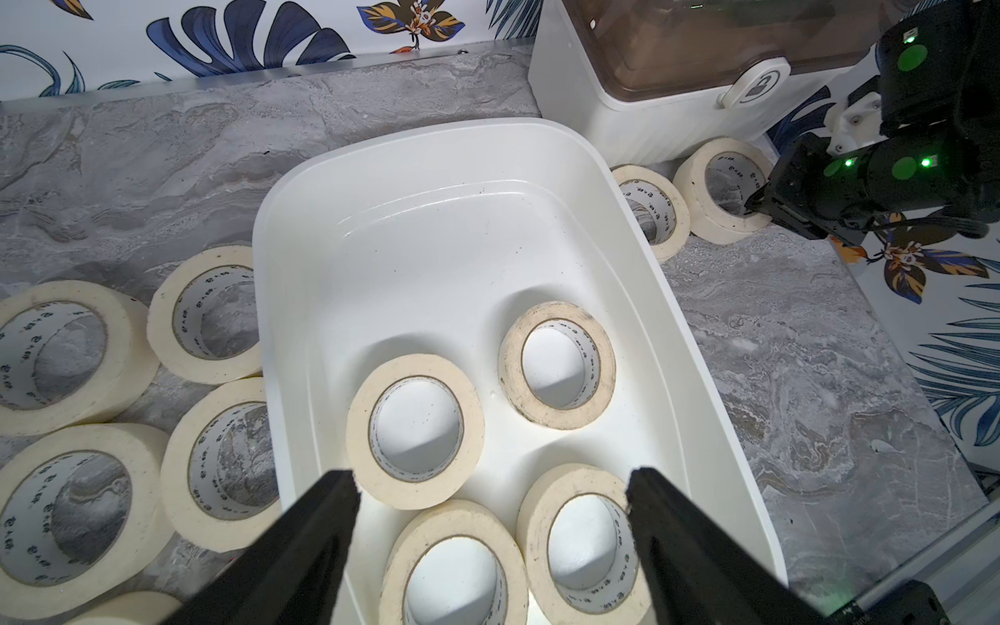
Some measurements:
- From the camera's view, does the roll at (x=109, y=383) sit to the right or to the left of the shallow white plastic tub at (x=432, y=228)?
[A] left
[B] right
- A
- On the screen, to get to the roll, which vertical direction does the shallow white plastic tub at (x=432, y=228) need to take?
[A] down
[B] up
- A
